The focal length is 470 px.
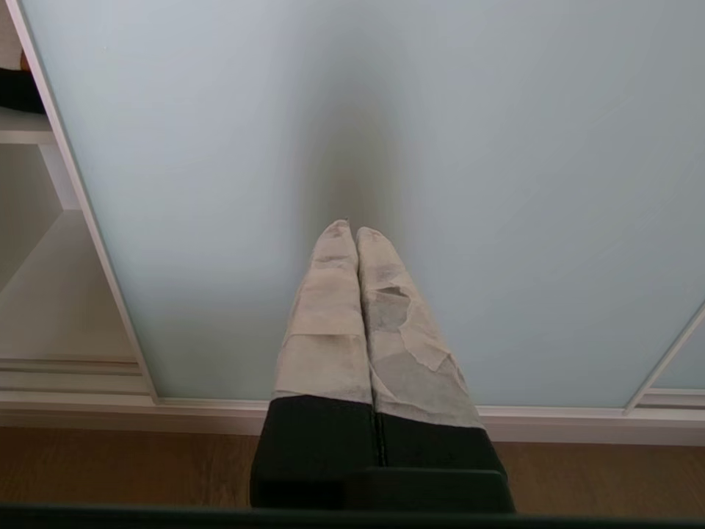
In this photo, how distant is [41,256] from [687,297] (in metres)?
1.197

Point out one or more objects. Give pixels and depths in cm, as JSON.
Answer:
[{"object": "door", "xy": [424, 147], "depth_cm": 52.4}]

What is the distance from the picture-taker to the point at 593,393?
0.818 m

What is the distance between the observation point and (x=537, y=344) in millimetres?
732

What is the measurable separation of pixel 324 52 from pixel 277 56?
46 mm

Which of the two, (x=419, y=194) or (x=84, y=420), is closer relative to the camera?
(x=419, y=194)

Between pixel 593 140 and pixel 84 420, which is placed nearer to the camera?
pixel 593 140

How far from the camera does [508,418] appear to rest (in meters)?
0.829

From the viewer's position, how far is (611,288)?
0.666 meters

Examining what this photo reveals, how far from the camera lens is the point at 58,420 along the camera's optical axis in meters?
0.804

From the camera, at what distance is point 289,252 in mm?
605

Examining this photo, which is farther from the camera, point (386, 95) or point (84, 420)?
point (84, 420)

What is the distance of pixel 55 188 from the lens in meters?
1.095

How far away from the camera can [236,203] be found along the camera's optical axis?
1.826ft

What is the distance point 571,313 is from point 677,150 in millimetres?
247

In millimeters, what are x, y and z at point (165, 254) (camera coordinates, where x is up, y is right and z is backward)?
(13, -245, -599)

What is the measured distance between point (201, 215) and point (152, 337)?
0.246m

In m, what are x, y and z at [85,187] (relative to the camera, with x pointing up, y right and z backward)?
(0.091, -0.316, -0.530)
